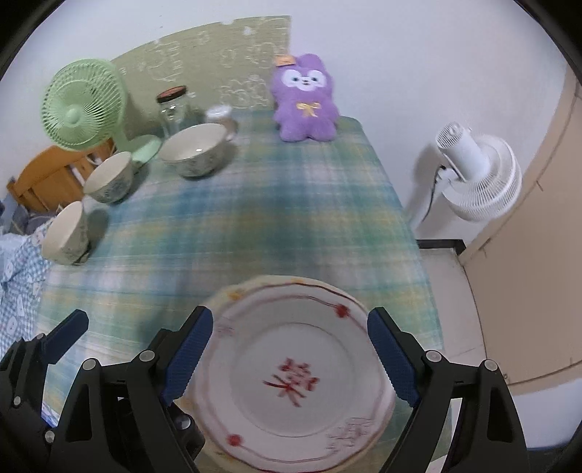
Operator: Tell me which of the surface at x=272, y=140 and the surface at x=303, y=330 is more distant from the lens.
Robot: the surface at x=272, y=140
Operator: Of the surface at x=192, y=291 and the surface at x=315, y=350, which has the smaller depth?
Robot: the surface at x=315, y=350
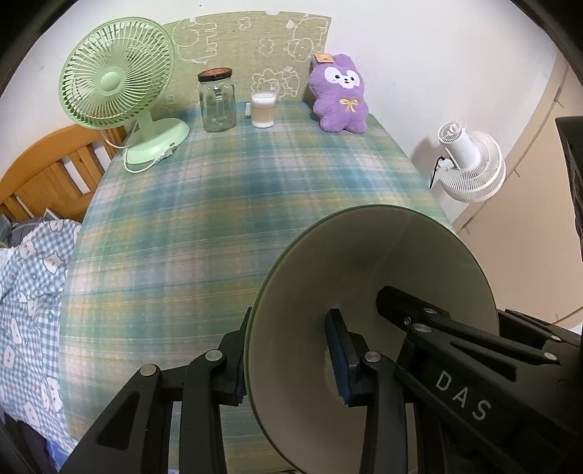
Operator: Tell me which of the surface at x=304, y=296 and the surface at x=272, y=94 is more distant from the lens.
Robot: the surface at x=272, y=94
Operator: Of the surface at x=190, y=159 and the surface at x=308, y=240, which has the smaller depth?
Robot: the surface at x=308, y=240
